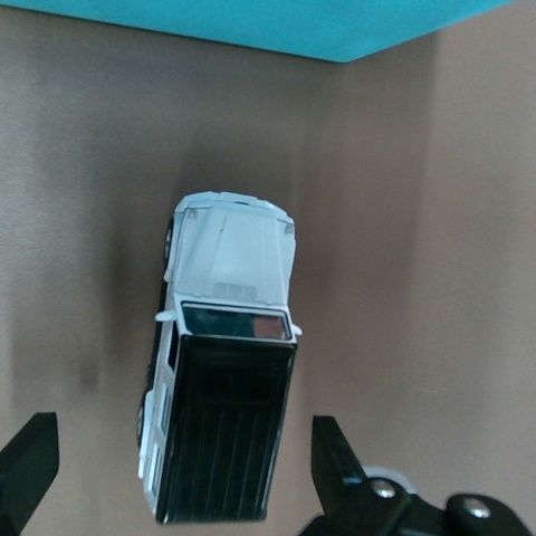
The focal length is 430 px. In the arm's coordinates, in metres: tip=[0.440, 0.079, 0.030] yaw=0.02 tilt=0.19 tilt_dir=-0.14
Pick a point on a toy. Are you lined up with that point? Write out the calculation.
Toy: at (210, 418)
Where the gripper would land: (188, 427)
Gap right in the picture ≈ 0.006 m
Gap up in the picture ≈ 0.010 m
Picture right, in the arm's axes = (cos(yaw), sin(yaw)) = (cos(0.02), sin(0.02)) = (1.000, 0.020)
Picture up, in the arm's axes = (-sin(yaw), cos(yaw)) = (-0.020, 1.000)
Move = gap right * picture right + gap up * picture up = 0.006 * (1.000, 0.020) + 0.010 * (-0.020, 1.000) = (0.006, 0.010) m
Goal = tip + move = (0.440, 0.079) + (0.006, 0.010) = (0.446, 0.089) m
Distance to move = sqrt(0.006^2 + 0.010^2) = 0.012 m
Lined up (within 0.02 m)? 0.012 < 0.02, so yes
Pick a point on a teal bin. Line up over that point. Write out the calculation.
Teal bin: at (332, 30)
Where the gripper would land: (188, 427)
Gap right in the picture ≈ 0.055 m
Gap up in the picture ≈ 0.144 m
Picture right, in the arm's axes = (cos(yaw), sin(yaw)) = (cos(0.02), sin(0.02)) = (1.000, 0.020)
Picture up, in the arm's axes = (-sin(yaw), cos(yaw)) = (-0.020, 1.000)
Move = gap right * picture right + gap up * picture up = 0.055 * (1.000, 0.020) + 0.144 * (-0.020, 1.000) = (0.052, 0.145) m
Goal = tip + move = (0.440, 0.079) + (0.052, 0.145) = (0.492, 0.224) m
Distance to move = sqrt(0.052^2 + 0.145^2) = 0.154 m
Lined up before moving (within 0.02 m)? 0.154 >= 0.02, so no
